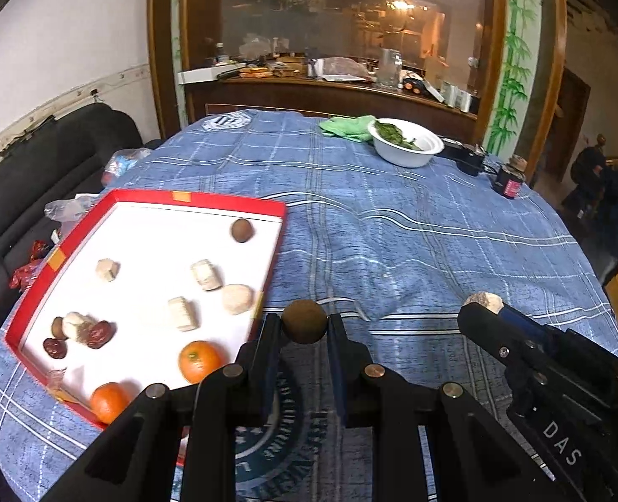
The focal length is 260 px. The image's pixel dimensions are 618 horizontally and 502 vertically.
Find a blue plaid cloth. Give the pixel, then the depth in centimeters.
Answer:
(412, 230), 28.2 centimeters

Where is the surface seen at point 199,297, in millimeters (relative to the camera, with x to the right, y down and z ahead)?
(-91, 39, 200)

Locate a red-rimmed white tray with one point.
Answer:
(197, 200)

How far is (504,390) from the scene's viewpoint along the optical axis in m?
0.146

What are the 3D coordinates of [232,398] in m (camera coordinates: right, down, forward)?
(-0.023, 0.045, 0.067)

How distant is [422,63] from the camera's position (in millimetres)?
683

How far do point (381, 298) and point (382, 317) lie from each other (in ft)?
0.066

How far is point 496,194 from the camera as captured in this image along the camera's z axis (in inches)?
15.36

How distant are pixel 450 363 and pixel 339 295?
108 millimetres

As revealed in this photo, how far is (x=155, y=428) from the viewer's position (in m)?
0.048

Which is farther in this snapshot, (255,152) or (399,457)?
(255,152)

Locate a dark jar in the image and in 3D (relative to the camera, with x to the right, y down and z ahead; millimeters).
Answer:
[509,180], at (380, -135, 372)

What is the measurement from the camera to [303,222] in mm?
272

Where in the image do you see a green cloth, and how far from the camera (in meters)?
(346,127), 0.506 meters

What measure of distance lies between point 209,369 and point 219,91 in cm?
101.3

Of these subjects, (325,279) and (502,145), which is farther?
(502,145)

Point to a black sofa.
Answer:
(33, 172)

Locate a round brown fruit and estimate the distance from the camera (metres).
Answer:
[304, 321], 0.114 metres

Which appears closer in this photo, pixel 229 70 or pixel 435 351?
pixel 435 351

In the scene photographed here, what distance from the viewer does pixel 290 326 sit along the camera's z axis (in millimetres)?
115

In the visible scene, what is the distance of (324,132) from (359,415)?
528 mm

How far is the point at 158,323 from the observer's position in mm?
177

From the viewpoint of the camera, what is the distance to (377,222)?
0.266 m
